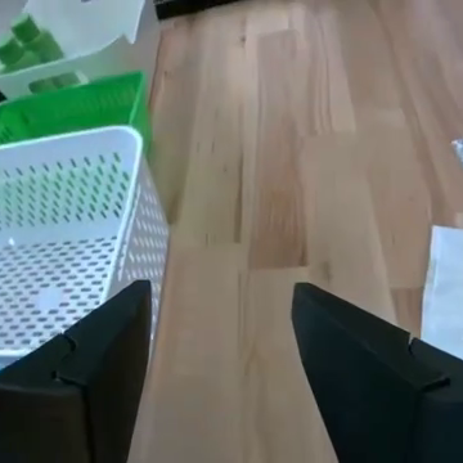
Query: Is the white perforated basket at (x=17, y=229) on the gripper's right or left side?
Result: Going by the photo, left.
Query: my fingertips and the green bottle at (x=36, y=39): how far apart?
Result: Something like 375 millimetres.
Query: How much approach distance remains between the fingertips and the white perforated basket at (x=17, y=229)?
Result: 231 millimetres along the approach axis.
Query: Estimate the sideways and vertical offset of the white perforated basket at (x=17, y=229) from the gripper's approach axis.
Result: You'd move 152 millimetres to the left and 59 millimetres down.
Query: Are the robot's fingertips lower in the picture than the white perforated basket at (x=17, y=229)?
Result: Yes.
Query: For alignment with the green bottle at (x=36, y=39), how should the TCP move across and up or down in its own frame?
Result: In the gripper's frame, pointing the fingers straight at the green bottle at (x=36, y=39) calls for a shift of 151 millimetres to the left and 95 millimetres up.
